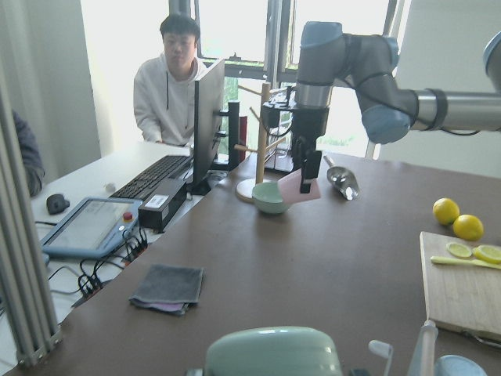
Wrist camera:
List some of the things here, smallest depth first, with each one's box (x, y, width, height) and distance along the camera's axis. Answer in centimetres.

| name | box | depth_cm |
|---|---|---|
| wooden cutting board | [420, 232, 81, 109] | 73.6 |
| gray cloth | [129, 264, 75, 42] | 77.0 |
| yellow knife | [431, 256, 70, 13] | 84.4 |
| lemon slice | [446, 242, 26, 16] | 87.4 |
| yellow lemon | [452, 215, 32, 26] | 93.0 |
| yellow lemon | [433, 197, 27, 28] | 99.5 |
| blue tablet controller | [41, 197, 101, 61] | 104.5 |
| metal scoop | [324, 155, 35, 46] | 118.5 |
| black computer monitor | [189, 59, 36, 135] | 134.1 |

